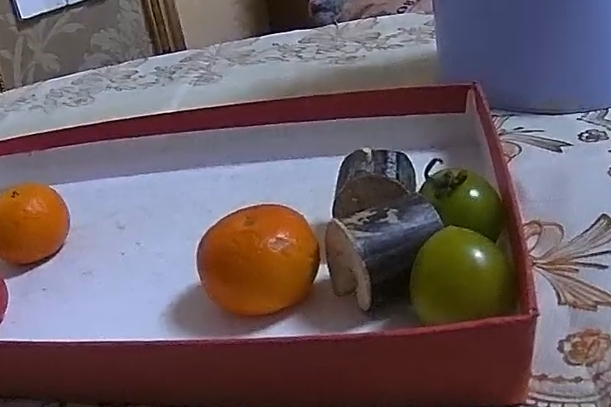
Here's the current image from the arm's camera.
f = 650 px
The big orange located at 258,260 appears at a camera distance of 8.7 inches.
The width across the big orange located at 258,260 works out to 1.7 inches.
